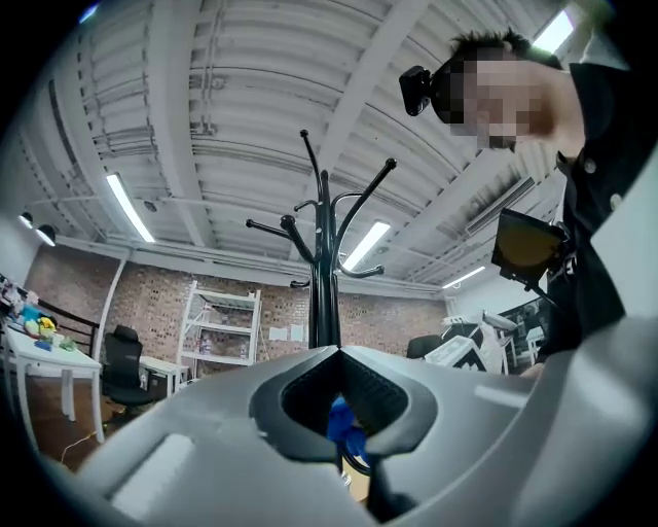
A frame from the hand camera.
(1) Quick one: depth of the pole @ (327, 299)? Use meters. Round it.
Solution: About 0.26 meters from the camera.
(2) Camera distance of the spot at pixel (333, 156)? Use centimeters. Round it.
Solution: Roughly 126 centimeters from the viewpoint.
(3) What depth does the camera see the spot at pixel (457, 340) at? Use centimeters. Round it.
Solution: 16 centimeters from the camera.
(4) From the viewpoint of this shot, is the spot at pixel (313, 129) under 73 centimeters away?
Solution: no
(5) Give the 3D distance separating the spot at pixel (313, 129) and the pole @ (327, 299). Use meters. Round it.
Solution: It's about 1.73 meters.
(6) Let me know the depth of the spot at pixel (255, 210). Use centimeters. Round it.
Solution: It's 199 centimeters away.
